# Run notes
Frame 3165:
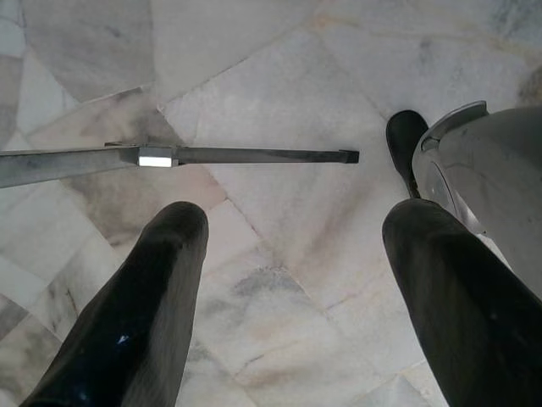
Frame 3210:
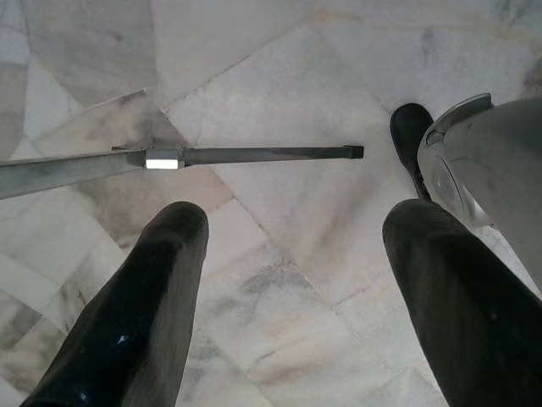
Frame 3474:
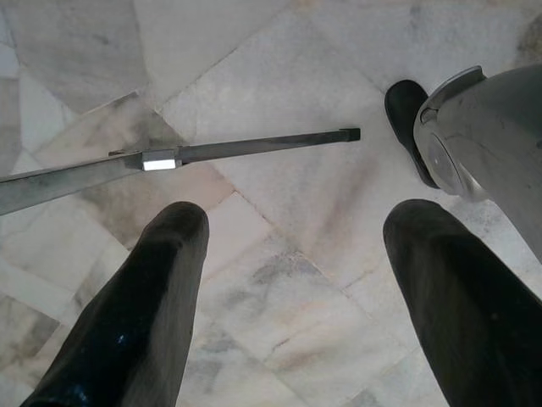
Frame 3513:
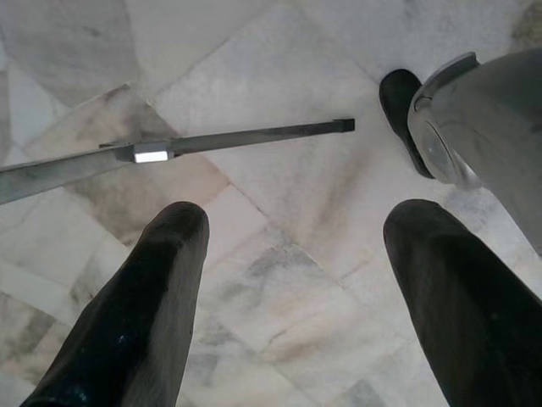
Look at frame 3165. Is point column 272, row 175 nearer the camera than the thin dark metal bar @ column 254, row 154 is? no
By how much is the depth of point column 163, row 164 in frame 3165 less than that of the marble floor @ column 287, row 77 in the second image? 24.2 cm
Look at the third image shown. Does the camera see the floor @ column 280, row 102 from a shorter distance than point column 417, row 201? no
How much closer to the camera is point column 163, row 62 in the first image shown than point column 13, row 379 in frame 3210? 32.6 cm
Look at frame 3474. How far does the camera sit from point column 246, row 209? 67.7 cm
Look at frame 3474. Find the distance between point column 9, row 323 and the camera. 95.7 cm
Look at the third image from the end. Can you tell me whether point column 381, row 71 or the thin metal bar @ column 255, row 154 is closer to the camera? the thin metal bar @ column 255, row 154
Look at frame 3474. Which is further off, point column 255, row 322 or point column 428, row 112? point column 255, row 322
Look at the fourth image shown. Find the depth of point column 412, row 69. 54.9 cm
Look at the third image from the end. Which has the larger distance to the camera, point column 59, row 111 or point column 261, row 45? point column 59, row 111
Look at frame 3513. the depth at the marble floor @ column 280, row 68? 59.0 cm
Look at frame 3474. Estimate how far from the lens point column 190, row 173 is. 68.5 cm
